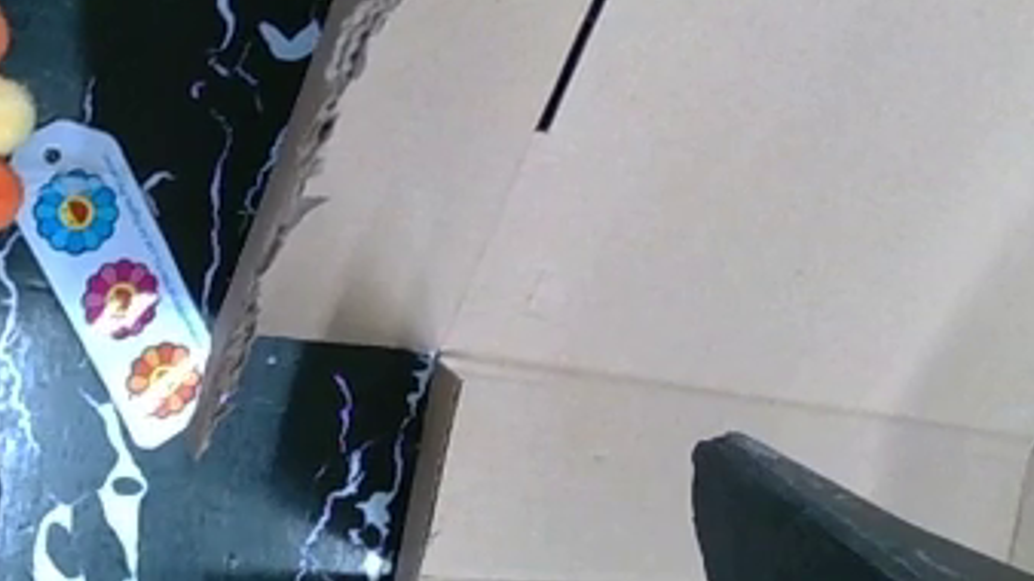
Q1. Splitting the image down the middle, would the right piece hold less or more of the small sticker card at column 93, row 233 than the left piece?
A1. less

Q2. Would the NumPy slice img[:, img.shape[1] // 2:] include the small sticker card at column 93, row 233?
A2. no

